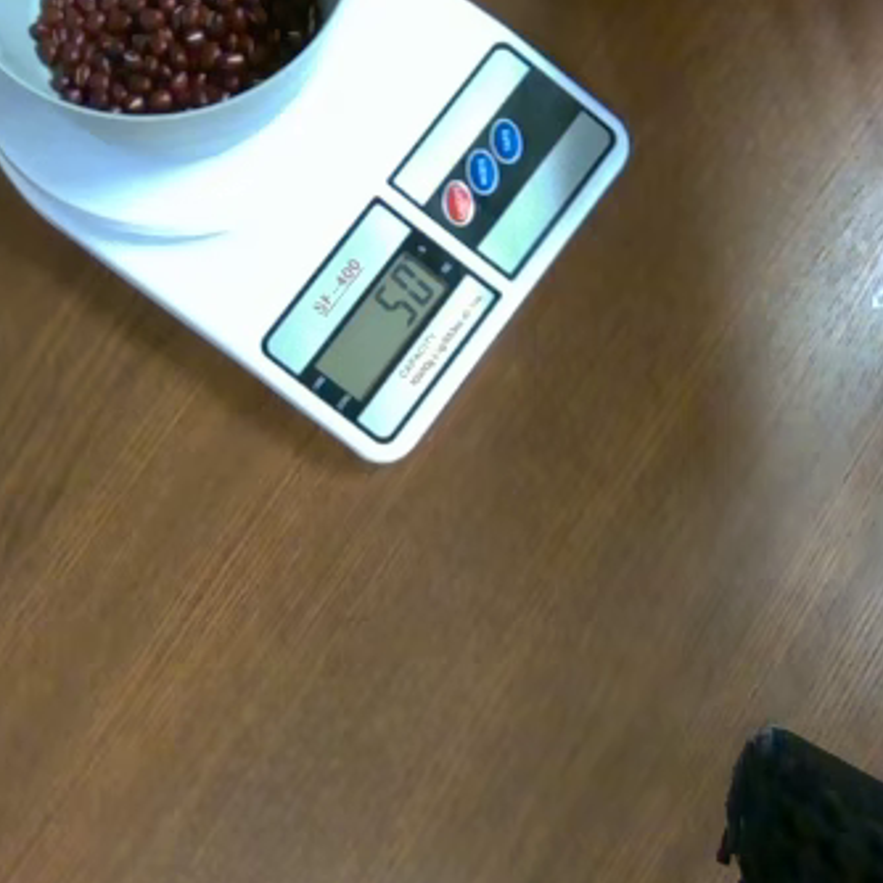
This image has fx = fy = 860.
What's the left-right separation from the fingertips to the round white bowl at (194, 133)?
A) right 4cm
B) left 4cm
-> B) left 4cm
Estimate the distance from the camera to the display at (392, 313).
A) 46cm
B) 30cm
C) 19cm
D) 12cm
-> B) 30cm
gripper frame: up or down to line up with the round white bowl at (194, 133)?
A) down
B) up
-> B) up
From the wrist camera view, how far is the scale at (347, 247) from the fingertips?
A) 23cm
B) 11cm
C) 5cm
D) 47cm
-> A) 23cm
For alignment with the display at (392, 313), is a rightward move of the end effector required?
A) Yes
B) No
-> A) Yes
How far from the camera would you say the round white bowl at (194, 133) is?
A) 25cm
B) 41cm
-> A) 25cm
